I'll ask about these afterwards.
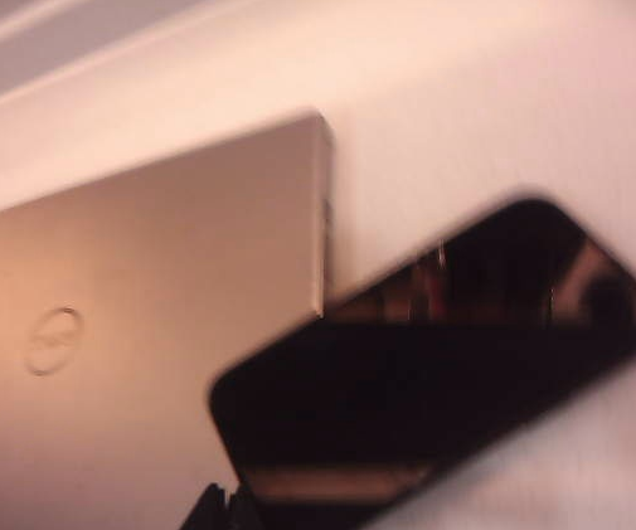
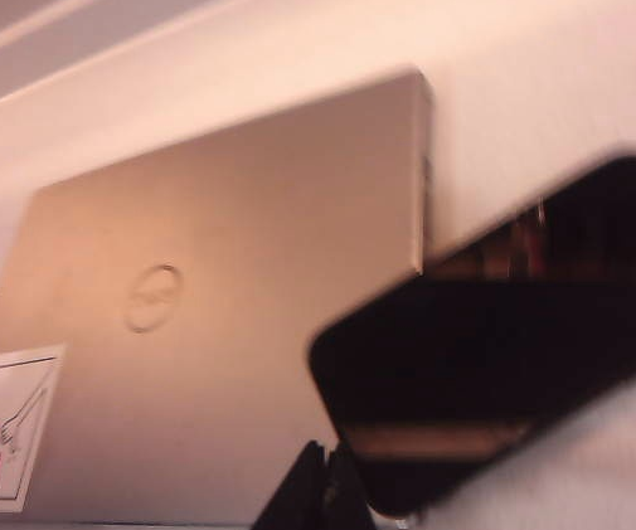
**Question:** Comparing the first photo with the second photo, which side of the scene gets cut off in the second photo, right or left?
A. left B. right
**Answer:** B

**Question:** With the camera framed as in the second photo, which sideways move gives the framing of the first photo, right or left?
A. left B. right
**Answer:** B

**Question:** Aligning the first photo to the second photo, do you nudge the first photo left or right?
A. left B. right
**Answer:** B

